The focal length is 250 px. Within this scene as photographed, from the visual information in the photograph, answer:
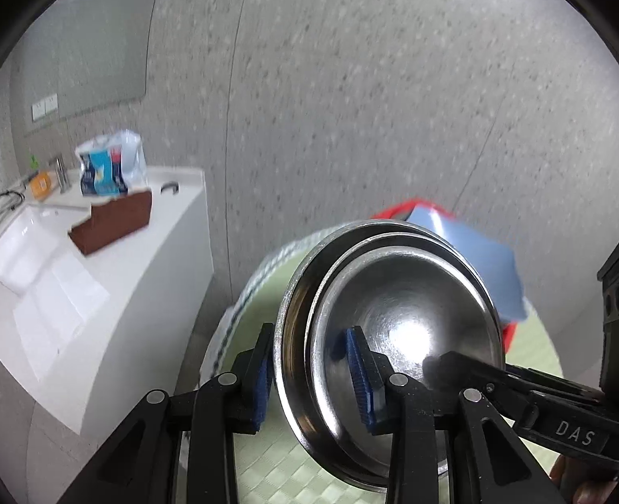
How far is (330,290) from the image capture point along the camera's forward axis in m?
0.120

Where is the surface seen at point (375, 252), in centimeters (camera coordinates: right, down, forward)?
(3.8, 0.0, 13.8)

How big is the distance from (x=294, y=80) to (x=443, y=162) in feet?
1.136

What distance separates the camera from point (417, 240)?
15.0 centimetres

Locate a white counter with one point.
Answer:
[122,293]

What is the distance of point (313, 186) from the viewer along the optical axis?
0.528 meters

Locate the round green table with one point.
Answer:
(270, 482)

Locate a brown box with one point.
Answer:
(110, 225)

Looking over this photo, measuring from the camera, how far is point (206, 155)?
0.520m

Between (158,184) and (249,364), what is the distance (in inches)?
26.03

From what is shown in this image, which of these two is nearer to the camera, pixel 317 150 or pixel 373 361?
pixel 373 361

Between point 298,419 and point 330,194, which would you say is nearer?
point 298,419

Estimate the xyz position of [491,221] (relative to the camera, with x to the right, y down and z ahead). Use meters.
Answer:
(0.467, -0.085, 0.512)

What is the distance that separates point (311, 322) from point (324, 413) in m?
0.042

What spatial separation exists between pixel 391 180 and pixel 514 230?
0.408 metres

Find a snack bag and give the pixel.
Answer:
(106, 168)

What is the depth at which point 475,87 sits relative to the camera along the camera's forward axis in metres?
0.350

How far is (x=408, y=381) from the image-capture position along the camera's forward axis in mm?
70

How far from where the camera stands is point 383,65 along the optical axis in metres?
0.368

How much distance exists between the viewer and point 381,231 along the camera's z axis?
0.144 m

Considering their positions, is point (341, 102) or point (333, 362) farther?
point (341, 102)
